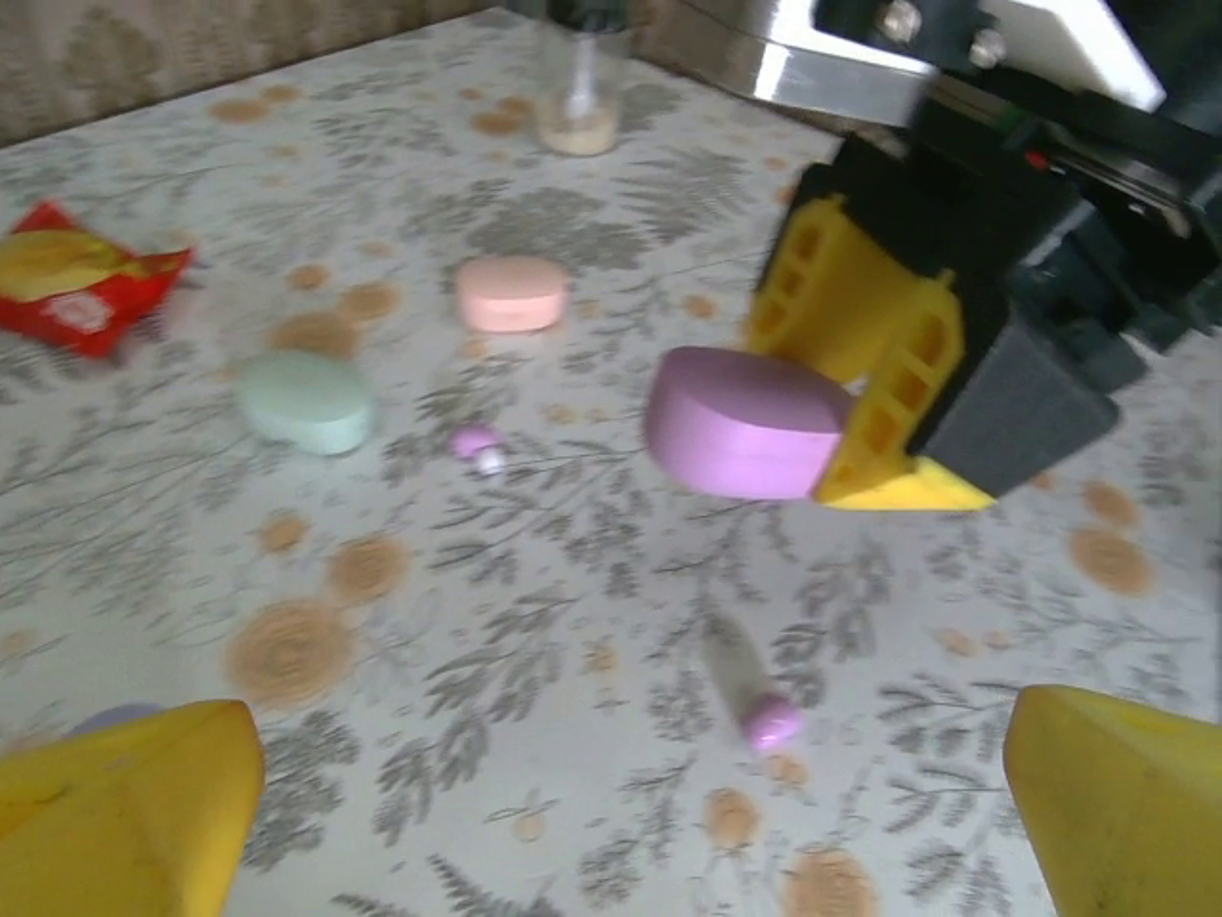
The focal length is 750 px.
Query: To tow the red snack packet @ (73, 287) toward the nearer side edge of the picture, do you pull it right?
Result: No
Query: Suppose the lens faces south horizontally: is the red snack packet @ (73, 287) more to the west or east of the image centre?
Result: East
